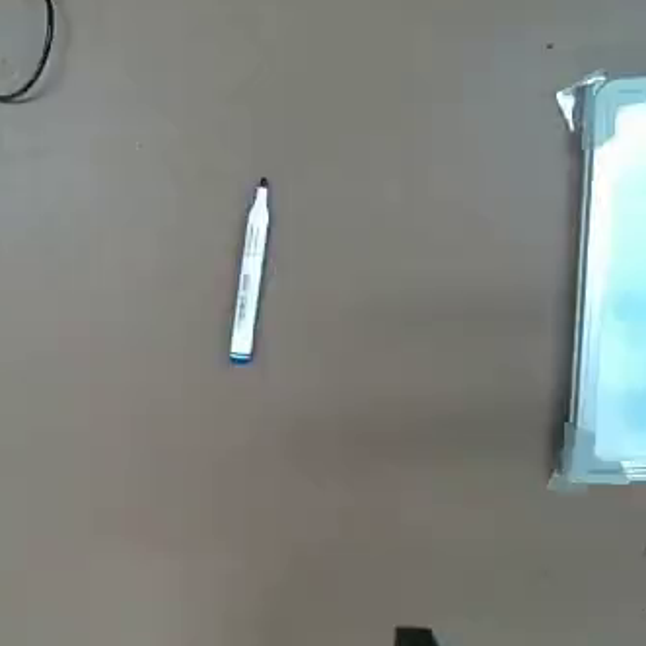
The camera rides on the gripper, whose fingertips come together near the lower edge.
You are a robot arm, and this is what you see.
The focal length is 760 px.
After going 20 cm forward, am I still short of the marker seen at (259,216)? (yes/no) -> Yes
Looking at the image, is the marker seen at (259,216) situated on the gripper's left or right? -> right
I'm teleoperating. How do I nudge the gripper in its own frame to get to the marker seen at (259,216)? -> Right: 3.2 cm / up: 12.9 cm / forward: 42.3 cm
